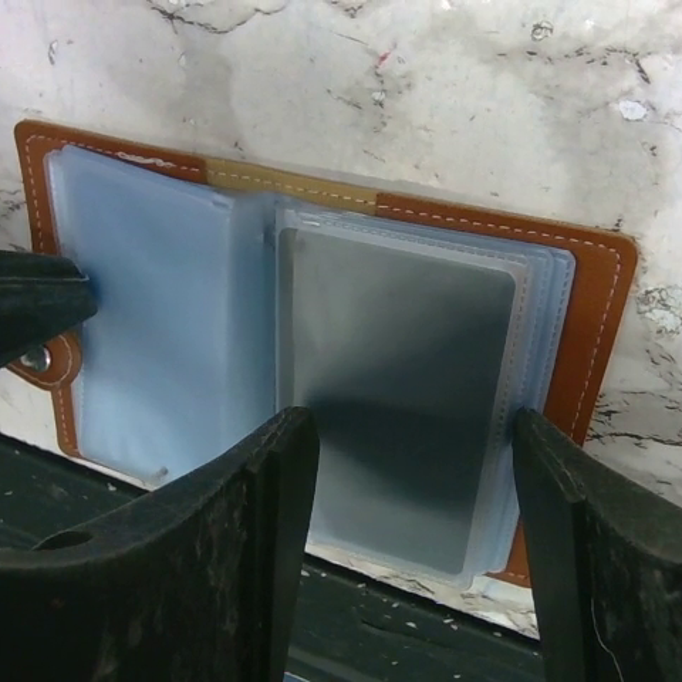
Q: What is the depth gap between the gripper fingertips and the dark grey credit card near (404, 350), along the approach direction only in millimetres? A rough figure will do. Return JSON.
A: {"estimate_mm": 14}
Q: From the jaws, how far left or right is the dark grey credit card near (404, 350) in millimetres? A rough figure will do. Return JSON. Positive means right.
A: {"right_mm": -2}
